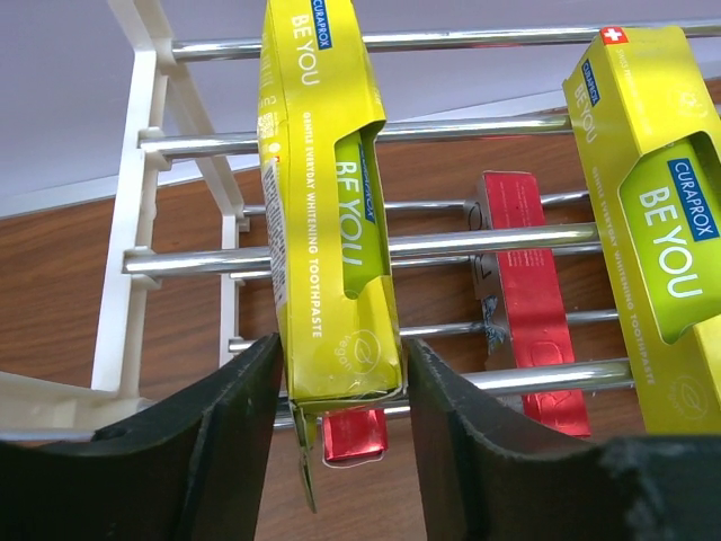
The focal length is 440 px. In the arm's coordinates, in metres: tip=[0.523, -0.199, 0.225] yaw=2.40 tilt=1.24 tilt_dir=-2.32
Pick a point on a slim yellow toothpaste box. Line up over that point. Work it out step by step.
Slim yellow toothpaste box: at (642, 109)
Going straight down, the gripper lands at: (343, 346)
Offset right in the image ≈ 0.110 m
Offset up in the image ≈ 0.083 m
Image right, in the arm's axes = (cos(yaw), sin(yaw)) = (cos(2.40), sin(2.40)) = (-0.737, 0.675)
Image up, in the arm's axes = (-sin(yaw), cos(yaw)) = (-0.675, -0.737)
Move = offset right · image right + offset up · image up = 0.110 · (-0.737, 0.675) + 0.083 · (-0.675, -0.737) = (-0.137, 0.013) m
Goal = tip + move = (0.523, -0.199) + (-0.137, 0.013) = (0.386, -0.186) m
Length of the move = √((-0.137)² + 0.013²) = 0.138 m
Lined up to begin with (within 0.02 m)? 0.138 ≥ 0.02, so no
